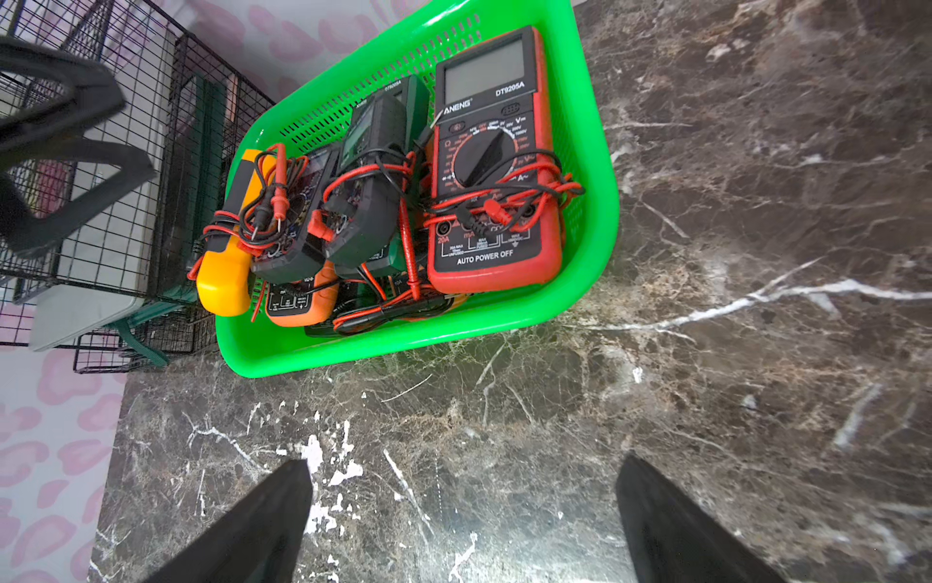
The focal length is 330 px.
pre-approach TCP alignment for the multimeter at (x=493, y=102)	Right: 0.8 in, up: 3.8 in.
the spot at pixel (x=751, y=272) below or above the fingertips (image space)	Above.
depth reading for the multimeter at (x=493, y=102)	9.1 in.
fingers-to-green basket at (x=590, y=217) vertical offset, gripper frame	Up: 1.5 in.
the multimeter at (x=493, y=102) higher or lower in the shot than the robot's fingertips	Higher.
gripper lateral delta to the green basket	Right: 2.9 in.
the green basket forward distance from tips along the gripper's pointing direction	5.1 in.
